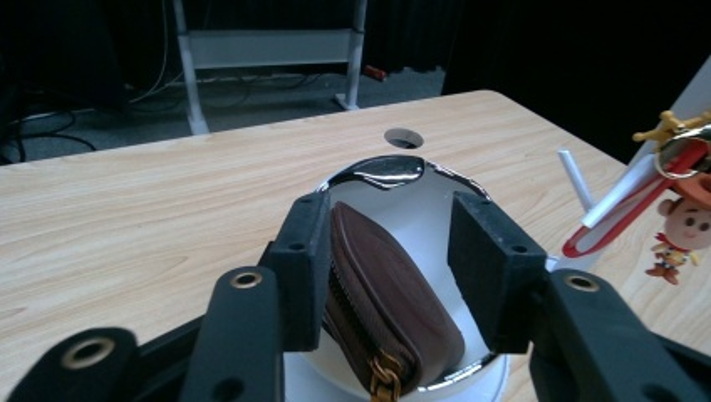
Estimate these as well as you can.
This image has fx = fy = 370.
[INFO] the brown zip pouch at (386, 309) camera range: 132 millimeters
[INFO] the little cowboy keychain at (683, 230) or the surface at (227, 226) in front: The little cowboy keychain at (683, 230)
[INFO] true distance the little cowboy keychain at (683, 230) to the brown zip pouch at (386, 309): 189 millimeters
